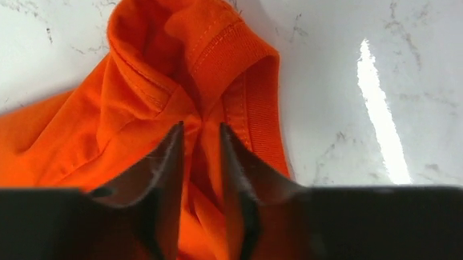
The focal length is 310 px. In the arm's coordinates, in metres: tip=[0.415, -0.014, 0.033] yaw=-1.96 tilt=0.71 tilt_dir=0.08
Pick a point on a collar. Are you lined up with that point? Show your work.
Collar: at (215, 56)
Spot straight below the gripper: (208, 125)
Offset right in the picture: about 0.006 m
Offset up in the picture: about 0.036 m
Picture right, in the arm's axes = (cos(yaw), sin(yaw)) = (cos(-1.96), sin(-1.96)) = (-0.379, -0.925)
Picture up, in the arm's axes = (-sin(yaw), cos(yaw)) = (0.925, -0.379)
Move = offset right * picture right + offset up * picture up = 0.006 * (-0.379, -0.925) + 0.036 * (0.925, -0.379) = (0.031, -0.019) m
Target = tip + move = (0.415, -0.014) + (0.031, -0.019) = (0.446, -0.033) m
Distance to move = sqrt(0.031^2 + (-0.019)^2) = 0.036 m
Lined up (within 0.02 m)? 0.036 >= 0.02, so no
